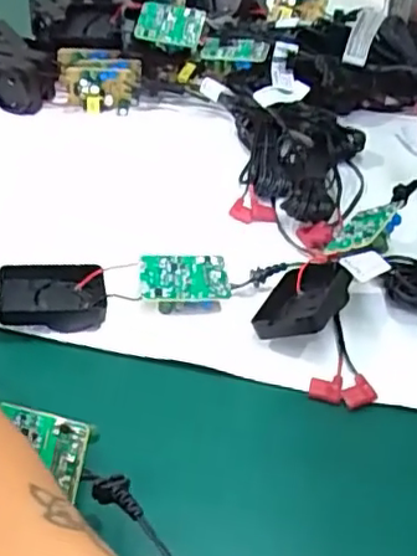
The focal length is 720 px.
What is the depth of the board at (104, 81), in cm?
58.9
